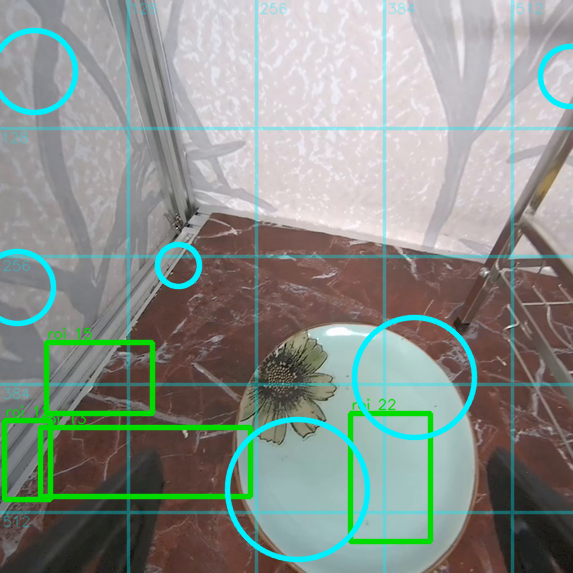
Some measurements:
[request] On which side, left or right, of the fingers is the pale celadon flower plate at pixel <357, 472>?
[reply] Right
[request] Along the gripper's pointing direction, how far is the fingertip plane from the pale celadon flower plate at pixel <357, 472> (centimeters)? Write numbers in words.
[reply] Eleven centimetres
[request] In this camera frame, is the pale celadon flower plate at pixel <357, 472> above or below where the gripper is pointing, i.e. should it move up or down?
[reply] Down
